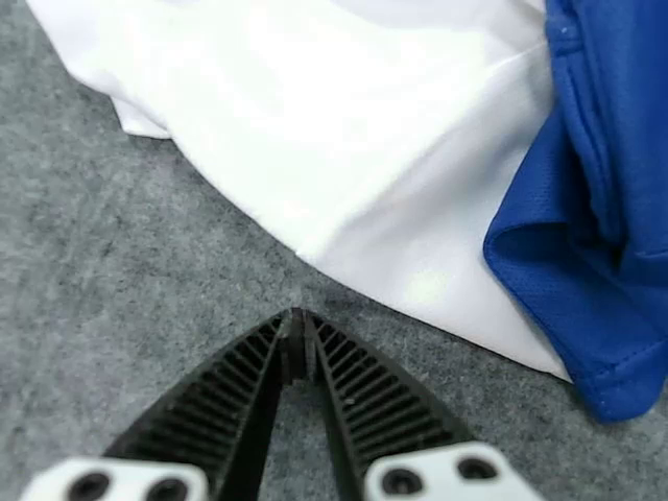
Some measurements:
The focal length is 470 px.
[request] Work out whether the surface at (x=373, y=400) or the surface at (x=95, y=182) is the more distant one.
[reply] the surface at (x=95, y=182)
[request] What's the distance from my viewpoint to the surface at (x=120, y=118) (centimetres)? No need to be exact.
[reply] 15 centimeters
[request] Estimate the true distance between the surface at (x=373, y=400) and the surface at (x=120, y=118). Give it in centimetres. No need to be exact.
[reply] 11 centimeters
